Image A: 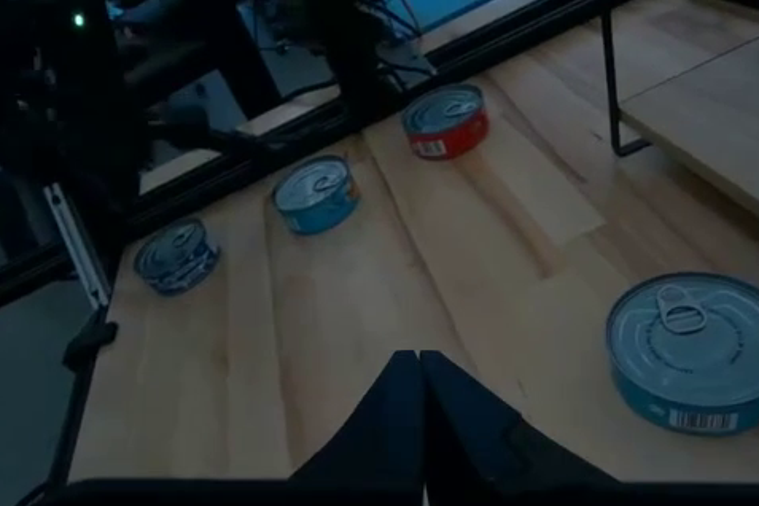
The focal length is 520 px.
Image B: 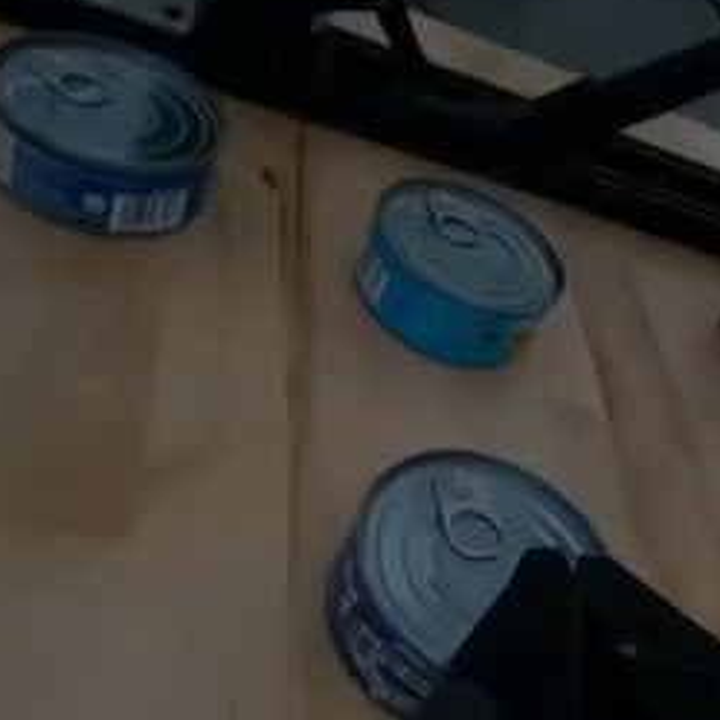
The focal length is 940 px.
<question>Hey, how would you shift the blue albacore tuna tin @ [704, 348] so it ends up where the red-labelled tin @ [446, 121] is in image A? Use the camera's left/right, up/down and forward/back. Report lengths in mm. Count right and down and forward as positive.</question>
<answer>[-94, -195, 249]</answer>
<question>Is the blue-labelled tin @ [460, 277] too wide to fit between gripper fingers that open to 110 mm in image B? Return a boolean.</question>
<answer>False</answer>
